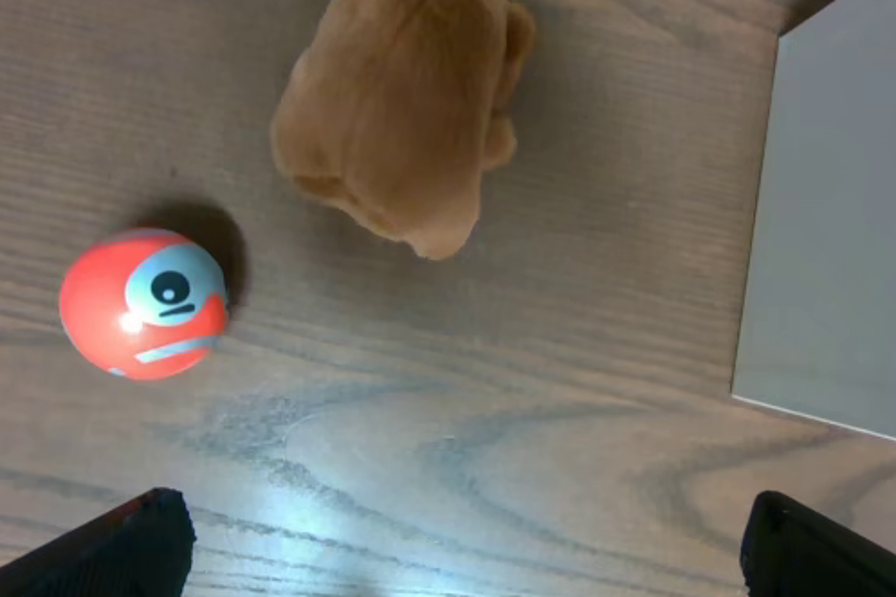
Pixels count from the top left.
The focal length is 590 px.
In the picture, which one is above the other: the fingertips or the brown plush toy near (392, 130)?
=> the brown plush toy near (392, 130)
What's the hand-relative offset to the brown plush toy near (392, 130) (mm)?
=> left 23 mm / up 40 mm / forward 137 mm
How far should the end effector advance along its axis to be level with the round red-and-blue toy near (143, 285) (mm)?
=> 119 mm
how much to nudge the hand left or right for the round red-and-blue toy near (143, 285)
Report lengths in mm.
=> left 112 mm
